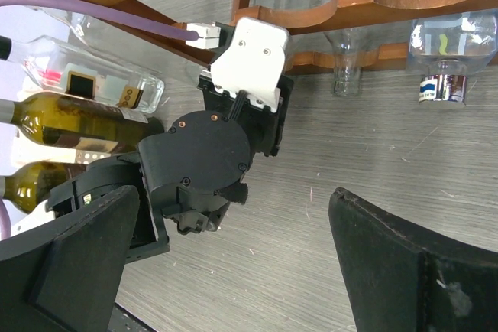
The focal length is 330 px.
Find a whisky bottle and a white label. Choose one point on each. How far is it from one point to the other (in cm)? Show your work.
Whisky bottle: pixel (73, 71), depth ≈ 46.4 cm
White label: pixel (134, 115), depth ≈ 52.9 cm
Offset across the image ≈ 8.7 cm
Depth offset = 52.9 - 46.4 = 6.5 cm
Total distance = √(offset across the image² + depth offset²) = √(8.7² + 6.5²) = 10.9 cm
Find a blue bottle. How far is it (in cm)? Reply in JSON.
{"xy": [454, 47], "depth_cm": 24.9}
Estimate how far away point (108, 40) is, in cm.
38.9
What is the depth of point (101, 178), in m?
0.258
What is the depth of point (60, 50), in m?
0.451
